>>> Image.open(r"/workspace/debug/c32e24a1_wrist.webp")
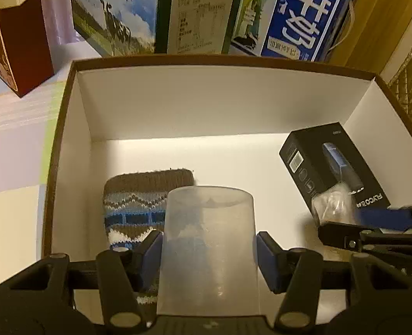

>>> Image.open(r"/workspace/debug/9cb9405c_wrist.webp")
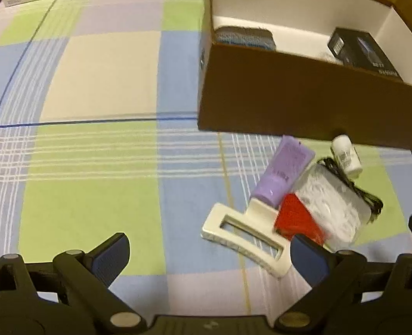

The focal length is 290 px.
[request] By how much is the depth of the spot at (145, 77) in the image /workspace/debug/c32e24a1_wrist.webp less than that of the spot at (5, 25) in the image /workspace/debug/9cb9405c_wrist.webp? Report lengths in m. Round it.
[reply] 0.13 m.
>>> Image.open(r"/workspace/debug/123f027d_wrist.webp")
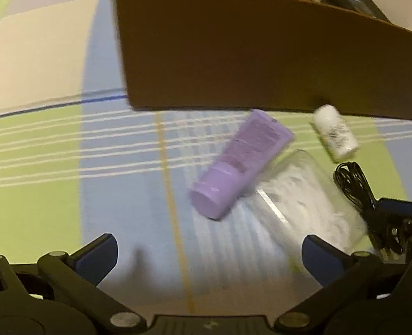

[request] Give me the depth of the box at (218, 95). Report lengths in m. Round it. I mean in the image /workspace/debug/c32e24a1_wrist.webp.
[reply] ~0.29 m.
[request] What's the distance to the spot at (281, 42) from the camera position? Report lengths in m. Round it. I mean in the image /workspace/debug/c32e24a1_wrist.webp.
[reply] ~0.41 m.
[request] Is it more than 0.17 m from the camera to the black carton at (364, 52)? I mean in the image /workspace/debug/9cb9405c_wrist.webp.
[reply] Yep.
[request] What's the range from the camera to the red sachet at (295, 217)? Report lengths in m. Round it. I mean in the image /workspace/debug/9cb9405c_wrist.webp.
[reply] ~0.24 m.
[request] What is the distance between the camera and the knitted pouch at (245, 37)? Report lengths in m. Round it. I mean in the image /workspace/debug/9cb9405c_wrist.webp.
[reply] ~0.38 m.
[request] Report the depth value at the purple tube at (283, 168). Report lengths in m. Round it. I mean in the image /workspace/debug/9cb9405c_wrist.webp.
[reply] ~0.29 m.
